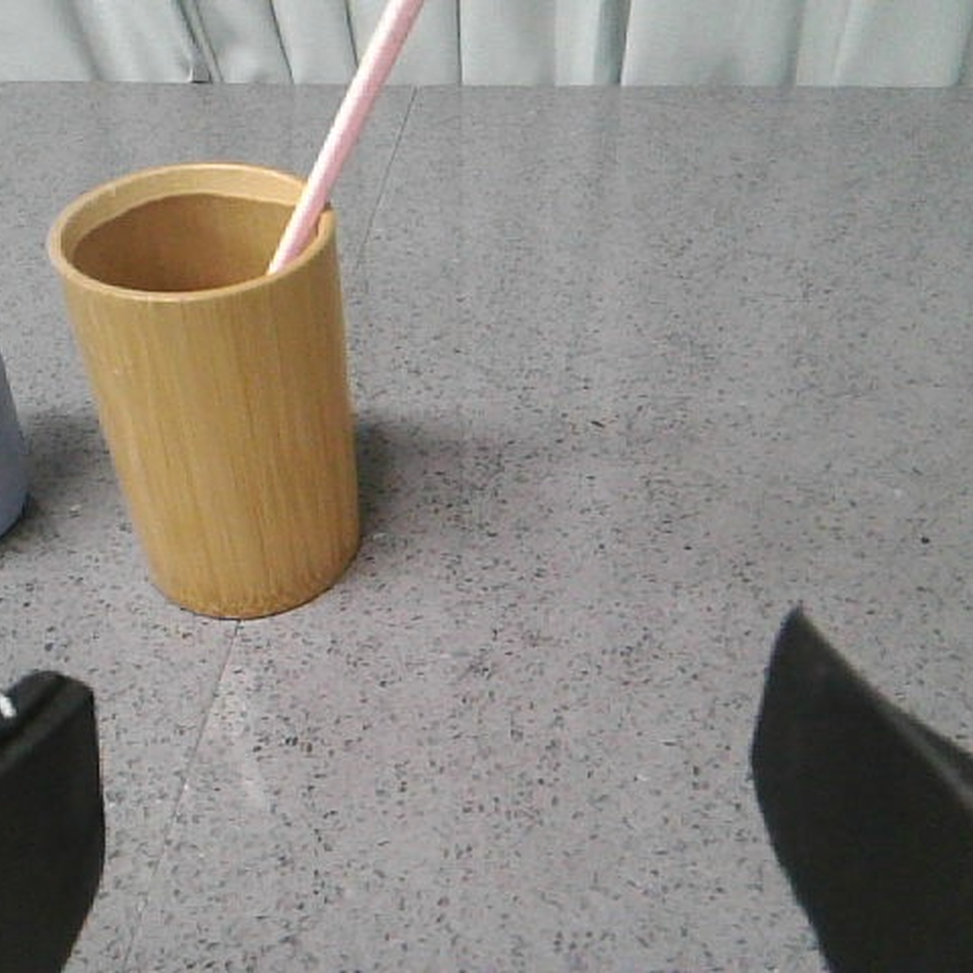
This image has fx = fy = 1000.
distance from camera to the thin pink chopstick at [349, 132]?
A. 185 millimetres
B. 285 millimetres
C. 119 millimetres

B. 285 millimetres

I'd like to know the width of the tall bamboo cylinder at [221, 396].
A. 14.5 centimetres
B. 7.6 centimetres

B. 7.6 centimetres

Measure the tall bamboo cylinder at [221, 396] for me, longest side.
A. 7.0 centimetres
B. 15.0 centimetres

B. 15.0 centimetres

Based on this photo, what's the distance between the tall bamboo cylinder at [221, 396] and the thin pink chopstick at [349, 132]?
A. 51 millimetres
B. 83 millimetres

B. 83 millimetres

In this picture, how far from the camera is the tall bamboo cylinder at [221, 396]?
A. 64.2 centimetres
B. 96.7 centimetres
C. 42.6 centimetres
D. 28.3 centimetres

D. 28.3 centimetres

